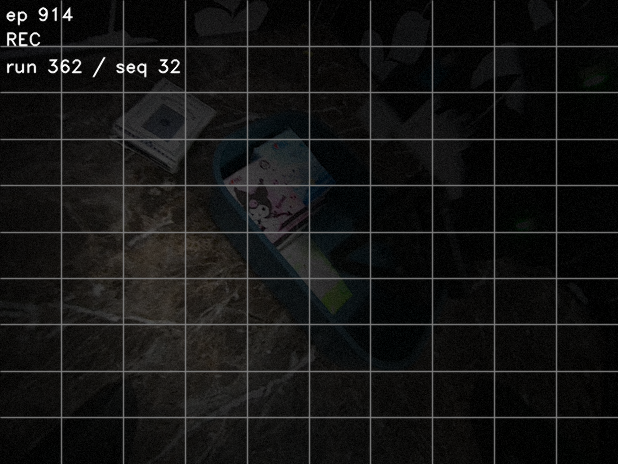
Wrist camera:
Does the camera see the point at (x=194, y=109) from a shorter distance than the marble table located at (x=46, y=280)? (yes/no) No
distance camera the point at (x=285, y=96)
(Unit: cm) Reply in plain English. I'd say 47.7 cm.
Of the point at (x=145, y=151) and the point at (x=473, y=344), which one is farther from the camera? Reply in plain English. That's the point at (x=473, y=344).
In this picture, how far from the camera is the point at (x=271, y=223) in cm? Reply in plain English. 29.0 cm or so.
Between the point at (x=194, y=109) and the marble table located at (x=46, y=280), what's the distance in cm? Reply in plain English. Roughly 20.5 cm.
